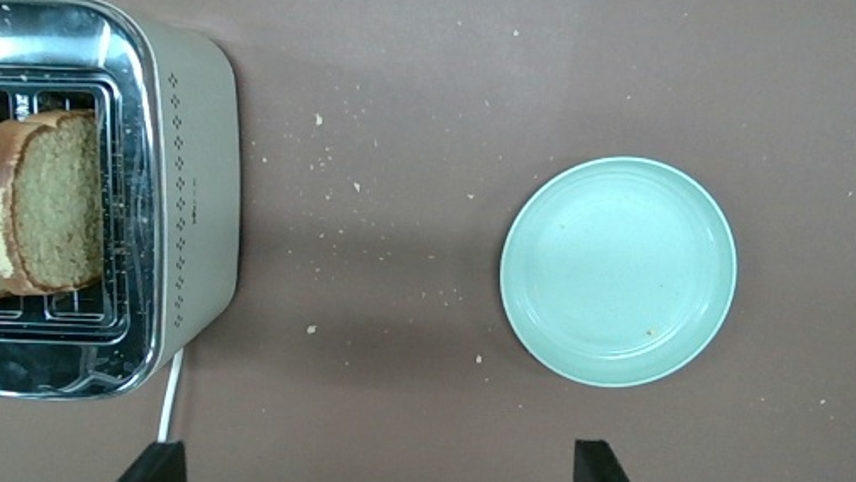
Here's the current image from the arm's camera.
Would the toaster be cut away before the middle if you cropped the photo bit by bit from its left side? yes
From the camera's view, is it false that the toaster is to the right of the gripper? yes
